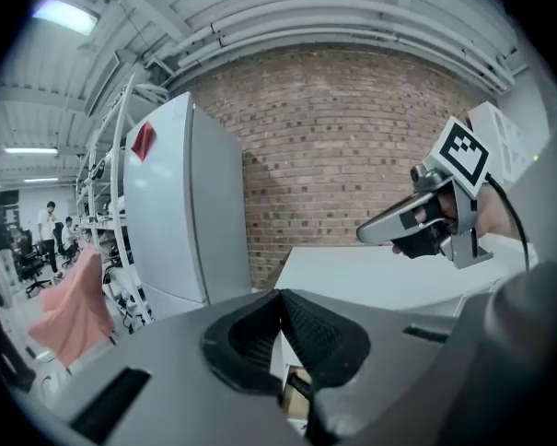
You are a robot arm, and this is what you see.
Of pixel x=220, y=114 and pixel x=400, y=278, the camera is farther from pixel x=220, y=114.
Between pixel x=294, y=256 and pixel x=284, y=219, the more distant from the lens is pixel x=284, y=219.
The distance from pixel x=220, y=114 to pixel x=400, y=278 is 164.9 cm.
